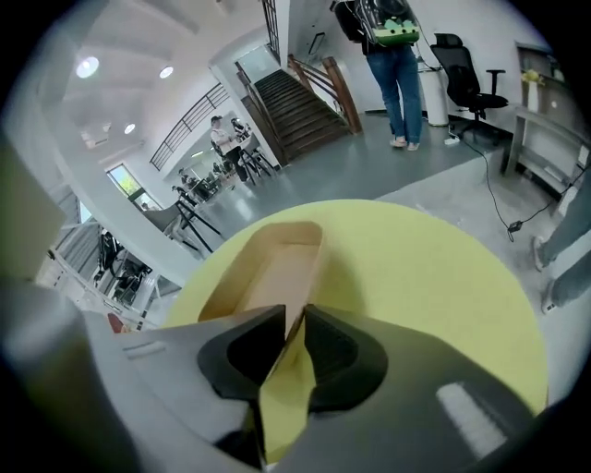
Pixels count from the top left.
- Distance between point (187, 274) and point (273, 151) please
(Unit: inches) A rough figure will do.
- ~81 inches
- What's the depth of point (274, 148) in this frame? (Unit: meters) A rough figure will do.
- ~2.02 meters
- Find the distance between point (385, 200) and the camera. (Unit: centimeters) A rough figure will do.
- ~75 centimeters
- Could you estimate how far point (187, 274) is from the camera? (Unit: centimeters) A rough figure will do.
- ~105 centimeters
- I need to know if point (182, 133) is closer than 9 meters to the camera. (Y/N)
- Y
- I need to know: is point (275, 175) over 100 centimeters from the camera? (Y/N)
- Y
